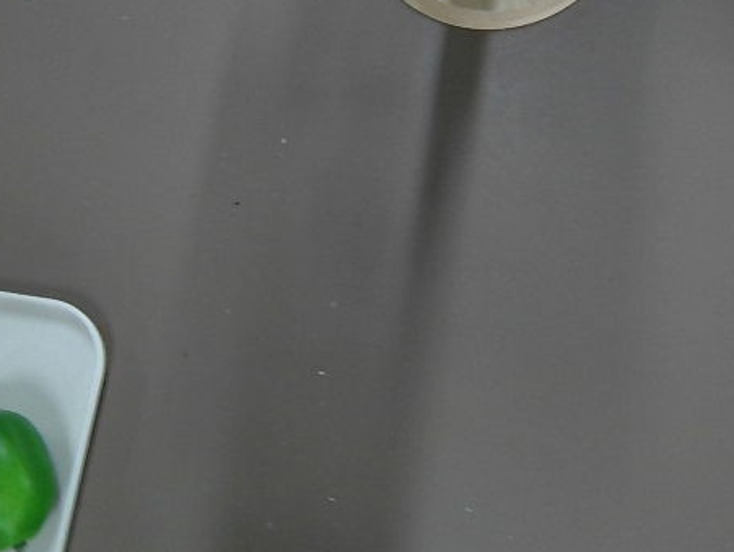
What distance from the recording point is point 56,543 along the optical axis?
1.279ft

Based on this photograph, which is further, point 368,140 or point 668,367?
point 368,140

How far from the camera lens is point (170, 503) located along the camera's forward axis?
15.50 inches

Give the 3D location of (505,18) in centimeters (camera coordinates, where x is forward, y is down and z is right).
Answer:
(41.4, -14.3, 7.7)

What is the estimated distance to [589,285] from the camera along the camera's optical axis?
1.290 ft

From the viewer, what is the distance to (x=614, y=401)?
15.11 inches

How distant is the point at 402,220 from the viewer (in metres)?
0.406

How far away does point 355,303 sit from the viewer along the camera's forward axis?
0.402 m

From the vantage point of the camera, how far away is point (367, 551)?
383mm

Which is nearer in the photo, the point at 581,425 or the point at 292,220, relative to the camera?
the point at 581,425

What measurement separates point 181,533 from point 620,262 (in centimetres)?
26.8

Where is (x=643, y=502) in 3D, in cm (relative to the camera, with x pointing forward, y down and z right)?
(37.6, 11.3, 13.8)

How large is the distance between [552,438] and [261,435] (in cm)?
15.0

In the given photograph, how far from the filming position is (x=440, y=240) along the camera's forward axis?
0.403 metres

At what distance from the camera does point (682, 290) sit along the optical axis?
38.9cm

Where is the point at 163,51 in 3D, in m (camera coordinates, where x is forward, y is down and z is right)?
(0.432, -0.129, -0.117)

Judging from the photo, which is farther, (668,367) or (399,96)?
(399,96)

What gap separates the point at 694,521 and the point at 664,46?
0.250 m

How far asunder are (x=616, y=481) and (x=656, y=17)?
0.823 feet

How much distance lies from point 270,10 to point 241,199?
0.112m

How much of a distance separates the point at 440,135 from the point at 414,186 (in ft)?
0.105
